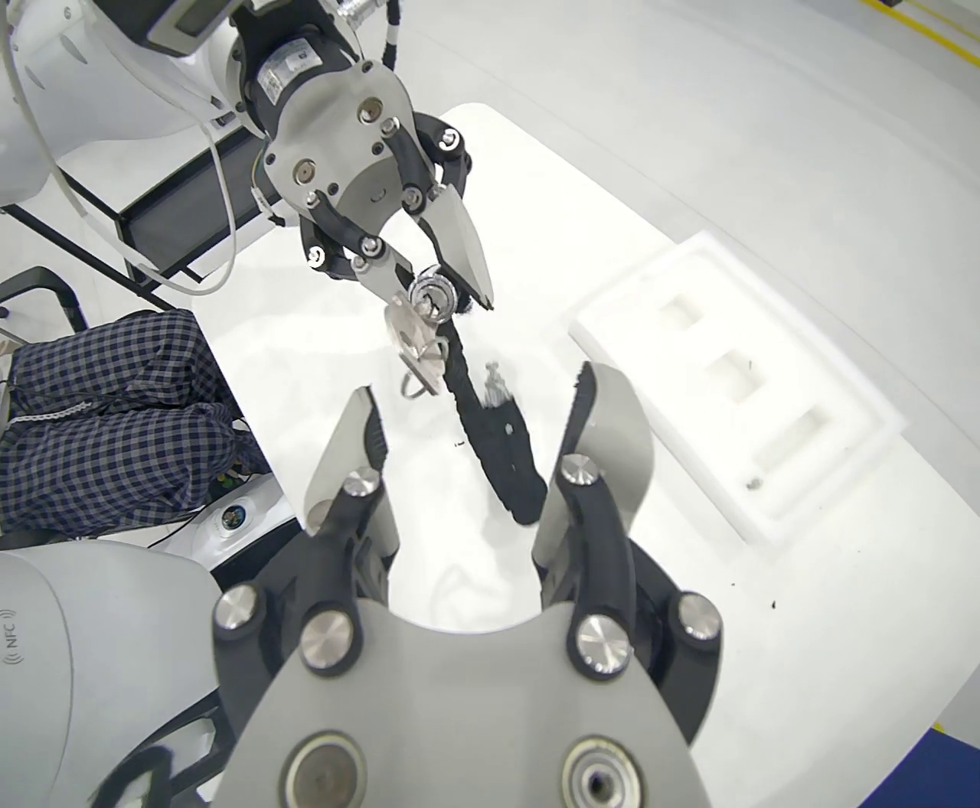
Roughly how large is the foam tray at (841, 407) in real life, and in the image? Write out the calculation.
Actual span ≈ 31.0 cm
Edge pixels: (644, 268), (837, 494)
Span in pixels = sqrt((837 - 644)^2 + (494 - 268)^2) = 297 px
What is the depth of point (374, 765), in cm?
4.5
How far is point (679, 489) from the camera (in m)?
0.385
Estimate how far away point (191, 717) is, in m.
0.306
